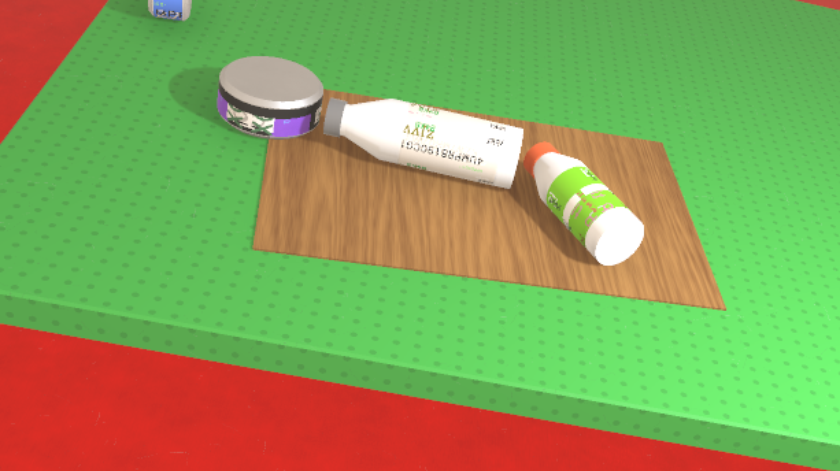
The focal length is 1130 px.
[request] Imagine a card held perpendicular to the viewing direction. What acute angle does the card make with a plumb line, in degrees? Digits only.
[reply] 34
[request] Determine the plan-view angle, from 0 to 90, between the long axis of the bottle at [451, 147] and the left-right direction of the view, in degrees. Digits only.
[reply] 7
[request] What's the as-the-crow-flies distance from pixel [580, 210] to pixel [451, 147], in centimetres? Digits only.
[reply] 11.7
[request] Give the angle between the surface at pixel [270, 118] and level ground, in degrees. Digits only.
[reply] 90
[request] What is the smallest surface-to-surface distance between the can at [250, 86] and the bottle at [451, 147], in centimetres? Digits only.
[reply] 1.0
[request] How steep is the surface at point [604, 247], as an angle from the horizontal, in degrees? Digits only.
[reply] 89
